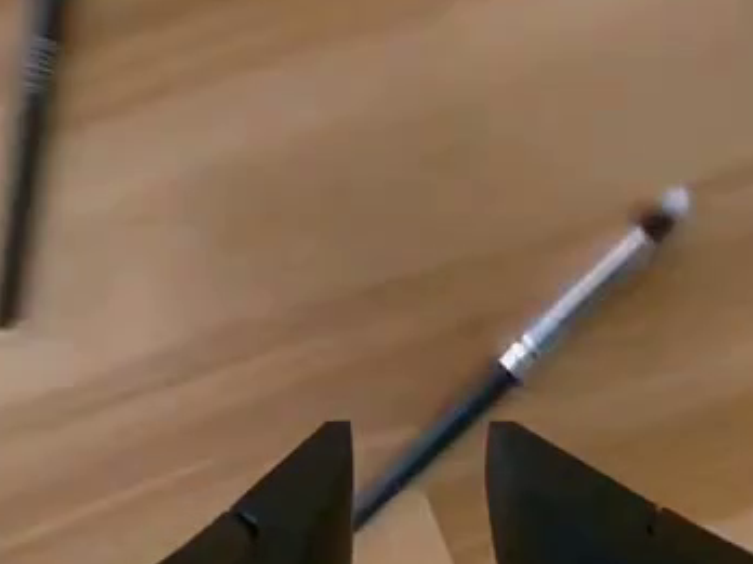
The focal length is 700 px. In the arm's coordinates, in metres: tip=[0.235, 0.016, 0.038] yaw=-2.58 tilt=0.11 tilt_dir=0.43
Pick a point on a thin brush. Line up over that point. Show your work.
Thin brush: pixel (546, 331)
Going straight down, the gripper lands at: (439, 335)
Gap right in the picture: about 0.024 m
Gap up in the picture: about 0.002 m
Picture right, in the arm's axes = (cos(yaw), sin(yaw)) = (cos(-2.58), sin(-2.58)) = (-0.846, -0.533)
Picture up, in the arm's axes = (-sin(yaw), cos(yaw)) = (0.533, -0.846)
Move = gap right * picture right + gap up * picture up = 0.024 * (-0.846, -0.533) + 0.002 * (0.533, -0.846) = (-0.019, -0.014) m
New position = tip + move = (0.235, 0.016) + (-0.019, -0.014) = (0.216, 0.002) m
Distance to move = sqrt((-0.019)^2 + (-0.014)^2) = 0.024 m
Lined up already (within 0.02 m)? 0.024 >= 0.02, so no
